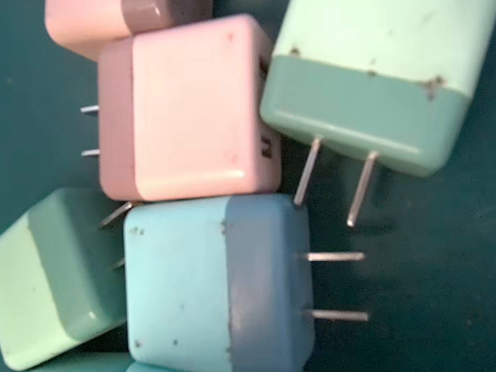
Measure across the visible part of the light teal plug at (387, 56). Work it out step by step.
Physical size ≈ 4.0 cm
Edge pixels: (283, 24), (476, 83)
Size in pixels = √((476 − 283)² + (83 − 24)²) = 202 px
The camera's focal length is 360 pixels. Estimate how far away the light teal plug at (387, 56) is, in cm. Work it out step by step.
Depth = focal length × physical size / size in pixels = 360 × 4.0 / 202 = 7.1 cm
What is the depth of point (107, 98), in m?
0.10
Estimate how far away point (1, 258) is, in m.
0.12
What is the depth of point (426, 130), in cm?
7.2
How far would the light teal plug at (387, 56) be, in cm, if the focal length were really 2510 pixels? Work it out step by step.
Depth = focal length × physical size / size in pixels = 2510 × 4.0 / 202 = 49.7 cm
